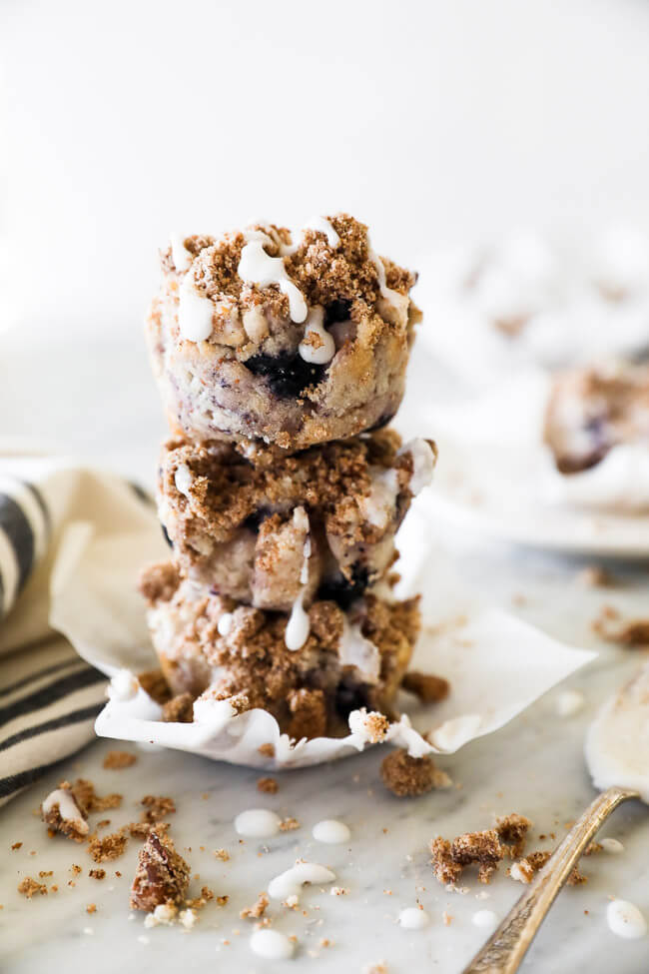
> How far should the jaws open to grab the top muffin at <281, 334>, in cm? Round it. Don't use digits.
Seven centimetres.
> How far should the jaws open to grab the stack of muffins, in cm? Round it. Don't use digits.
Seven centimetres.
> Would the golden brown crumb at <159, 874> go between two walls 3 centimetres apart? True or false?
True.
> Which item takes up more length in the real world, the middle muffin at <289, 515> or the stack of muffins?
The stack of muffins.
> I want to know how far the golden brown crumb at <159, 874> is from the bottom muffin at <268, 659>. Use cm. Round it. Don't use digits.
Seven centimetres.
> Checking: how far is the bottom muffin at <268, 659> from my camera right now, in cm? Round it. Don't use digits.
Thirty-nine centimetres.
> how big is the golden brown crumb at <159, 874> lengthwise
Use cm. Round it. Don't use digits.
Two centimetres.
